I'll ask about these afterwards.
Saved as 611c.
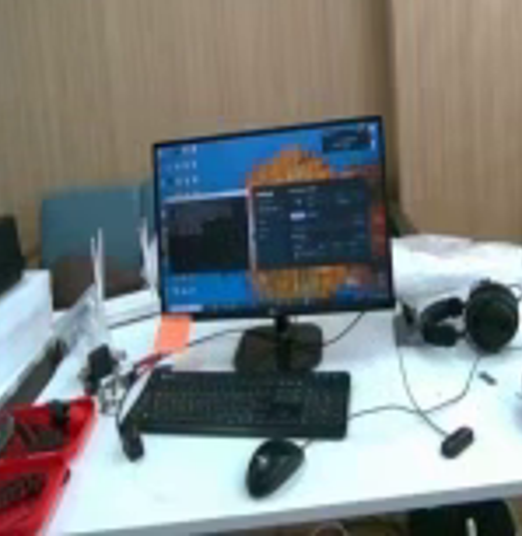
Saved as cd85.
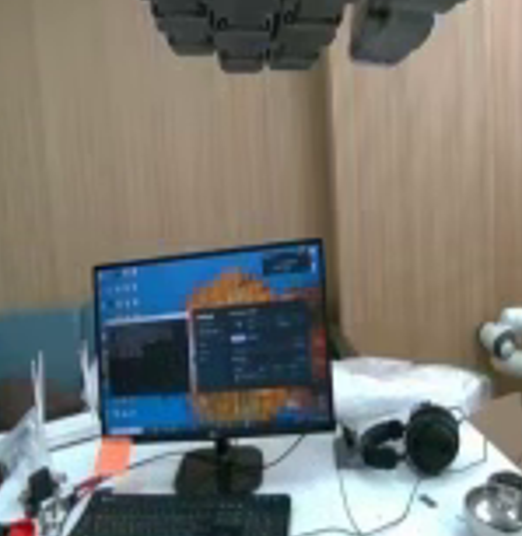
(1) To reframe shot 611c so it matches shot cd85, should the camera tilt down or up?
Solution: up
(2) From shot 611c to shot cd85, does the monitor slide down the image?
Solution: yes
